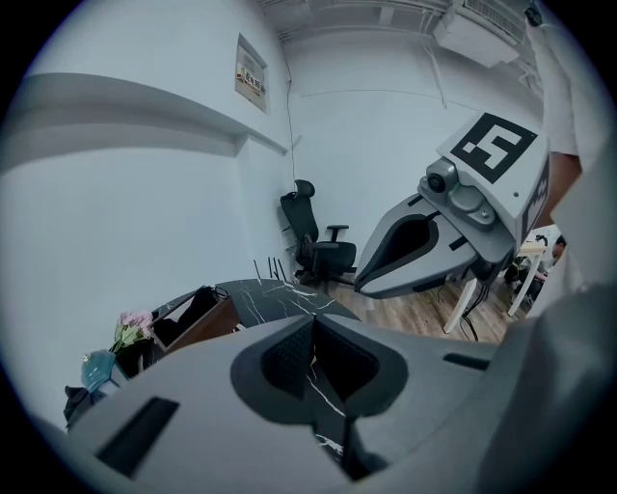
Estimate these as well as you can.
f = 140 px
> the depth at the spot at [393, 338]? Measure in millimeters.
60mm
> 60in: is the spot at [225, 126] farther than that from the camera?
No
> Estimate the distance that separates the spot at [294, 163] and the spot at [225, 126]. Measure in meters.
0.869m
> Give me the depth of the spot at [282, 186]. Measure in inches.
53.6in
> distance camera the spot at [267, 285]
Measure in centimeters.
52.2cm
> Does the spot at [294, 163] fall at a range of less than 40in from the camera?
No
